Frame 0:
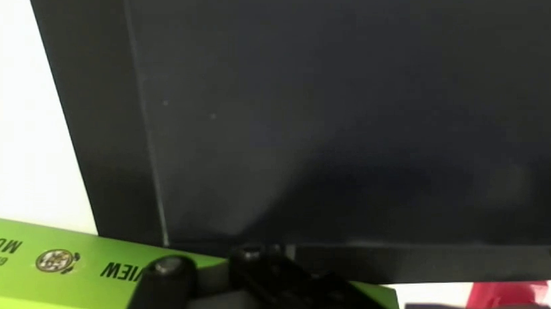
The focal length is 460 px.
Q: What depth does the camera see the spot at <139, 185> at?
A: Approximately 21.3 cm.
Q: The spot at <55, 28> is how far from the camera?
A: I'd say 18.3 cm.
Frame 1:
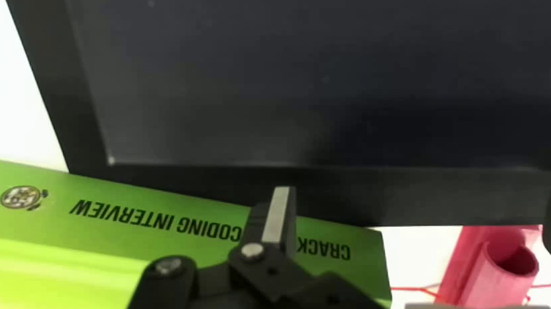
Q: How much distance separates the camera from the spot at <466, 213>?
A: About 21.0 cm from the camera.
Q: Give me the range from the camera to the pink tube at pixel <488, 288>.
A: It's 21.2 cm away.
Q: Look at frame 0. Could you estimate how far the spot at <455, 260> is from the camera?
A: 21.6 cm.
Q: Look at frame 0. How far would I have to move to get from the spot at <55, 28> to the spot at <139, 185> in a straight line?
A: Around 7.2 cm, point to point.
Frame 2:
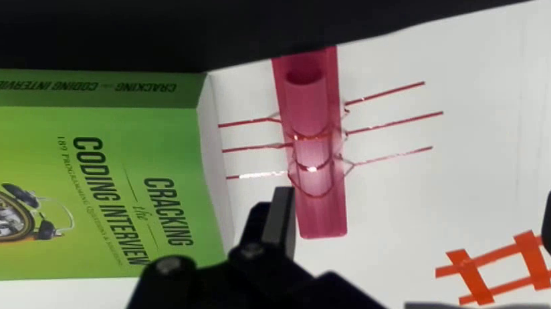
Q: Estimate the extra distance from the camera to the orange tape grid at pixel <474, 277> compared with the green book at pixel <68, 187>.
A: That's about 13.3 cm.
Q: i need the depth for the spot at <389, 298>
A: Somewhere near 48.4 cm.
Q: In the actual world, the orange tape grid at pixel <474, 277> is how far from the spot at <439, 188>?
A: I'd say 13.9 cm.
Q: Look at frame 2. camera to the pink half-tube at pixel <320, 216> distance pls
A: It's 37.3 cm away.
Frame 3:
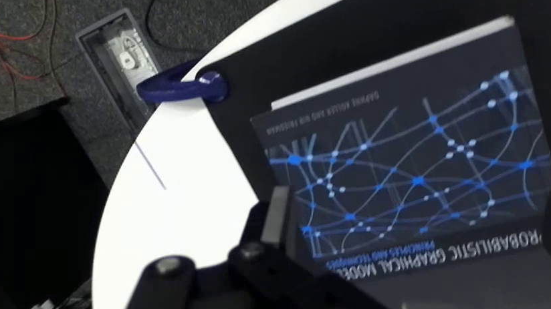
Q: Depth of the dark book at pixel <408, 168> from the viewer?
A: The camera is 34.8 cm from the dark book at pixel <408, 168>.
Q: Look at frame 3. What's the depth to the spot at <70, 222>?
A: That's 141.7 cm.
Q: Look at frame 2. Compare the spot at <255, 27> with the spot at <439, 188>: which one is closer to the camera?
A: The spot at <255, 27> is closer.
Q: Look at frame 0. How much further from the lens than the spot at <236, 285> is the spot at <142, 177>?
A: The gap is 9.8 cm.
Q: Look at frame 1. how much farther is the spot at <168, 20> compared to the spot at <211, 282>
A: It's 6.0 cm deeper.
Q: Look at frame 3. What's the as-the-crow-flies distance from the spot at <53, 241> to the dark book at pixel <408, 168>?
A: 125.4 cm
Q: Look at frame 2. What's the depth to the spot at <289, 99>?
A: I'd say 30.4 cm.
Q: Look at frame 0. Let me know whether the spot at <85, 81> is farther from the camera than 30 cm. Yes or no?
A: No
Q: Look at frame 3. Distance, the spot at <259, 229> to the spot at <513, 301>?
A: Straight line: 32.4 cm.
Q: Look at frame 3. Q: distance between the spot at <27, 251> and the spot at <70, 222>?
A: Around 15.0 cm, point to point.
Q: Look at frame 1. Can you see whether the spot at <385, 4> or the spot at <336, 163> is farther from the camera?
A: The spot at <336, 163> is further.
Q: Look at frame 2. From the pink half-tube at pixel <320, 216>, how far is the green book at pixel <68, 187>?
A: Estimated: 18.2 cm.
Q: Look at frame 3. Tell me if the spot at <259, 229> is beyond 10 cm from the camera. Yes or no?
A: Yes
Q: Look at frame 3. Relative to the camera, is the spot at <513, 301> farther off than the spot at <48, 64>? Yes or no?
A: No
